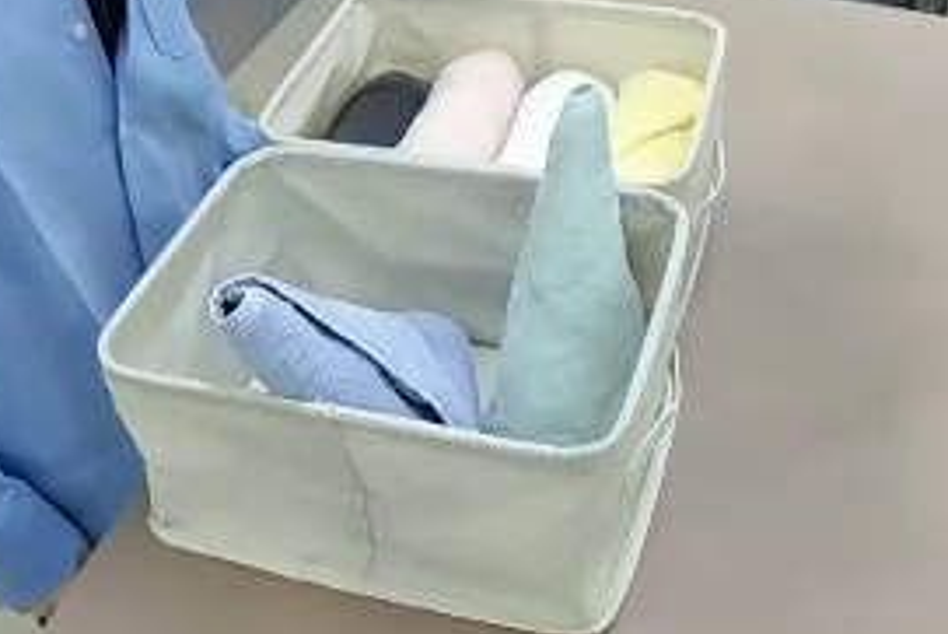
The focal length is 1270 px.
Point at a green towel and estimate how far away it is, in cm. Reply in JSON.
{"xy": [575, 320], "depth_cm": 65.7}
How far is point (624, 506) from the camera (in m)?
0.626
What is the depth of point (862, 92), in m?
1.011
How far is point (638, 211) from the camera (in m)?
0.714
